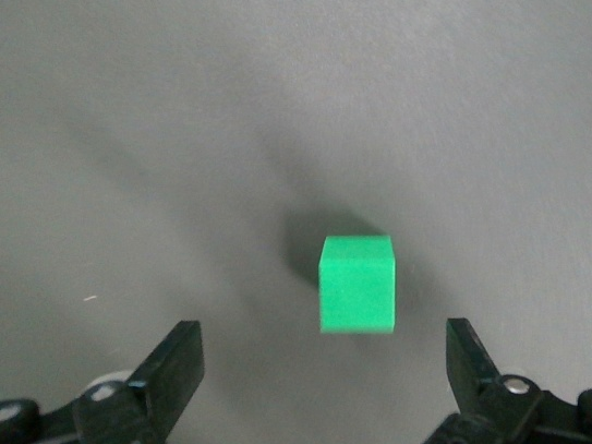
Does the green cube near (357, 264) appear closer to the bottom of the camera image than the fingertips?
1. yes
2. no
2.

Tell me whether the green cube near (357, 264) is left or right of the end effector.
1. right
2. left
1.

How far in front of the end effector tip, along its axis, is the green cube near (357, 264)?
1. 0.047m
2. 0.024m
2.

